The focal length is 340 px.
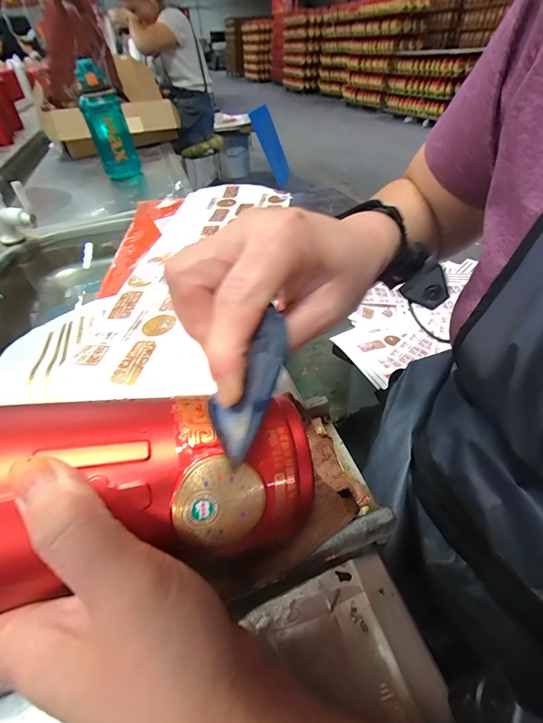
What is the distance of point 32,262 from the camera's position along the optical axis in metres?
0.662

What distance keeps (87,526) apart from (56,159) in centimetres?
136.5

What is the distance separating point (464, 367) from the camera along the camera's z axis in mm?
231

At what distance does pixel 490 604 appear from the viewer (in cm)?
22.8

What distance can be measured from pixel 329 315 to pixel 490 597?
229 mm

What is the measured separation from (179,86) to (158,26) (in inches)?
10.93

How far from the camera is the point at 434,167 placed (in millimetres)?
275

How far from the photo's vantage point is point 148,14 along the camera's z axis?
1.786 m

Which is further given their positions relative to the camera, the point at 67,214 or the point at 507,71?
the point at 67,214

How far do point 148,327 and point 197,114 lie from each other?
2357 millimetres

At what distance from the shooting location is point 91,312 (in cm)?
41.9

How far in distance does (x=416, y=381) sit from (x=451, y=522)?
14.9cm

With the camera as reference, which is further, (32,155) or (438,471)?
(32,155)

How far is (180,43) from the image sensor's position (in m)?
2.069

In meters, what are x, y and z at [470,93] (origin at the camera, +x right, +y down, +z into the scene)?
(0.136, -0.184, 0.230)

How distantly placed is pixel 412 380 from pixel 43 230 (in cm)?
71.0

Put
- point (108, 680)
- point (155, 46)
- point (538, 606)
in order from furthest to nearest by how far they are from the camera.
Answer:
1. point (155, 46)
2. point (538, 606)
3. point (108, 680)

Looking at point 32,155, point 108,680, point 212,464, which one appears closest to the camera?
point 108,680

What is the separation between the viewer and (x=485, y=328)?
20.6 cm

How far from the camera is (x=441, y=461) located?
26.0 centimetres

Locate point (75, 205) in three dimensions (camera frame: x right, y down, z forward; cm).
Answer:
(-45.3, -36.0, 77.6)

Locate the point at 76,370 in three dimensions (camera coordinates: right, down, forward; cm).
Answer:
(-19.7, 0.9, 34.0)

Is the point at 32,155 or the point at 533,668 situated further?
the point at 32,155
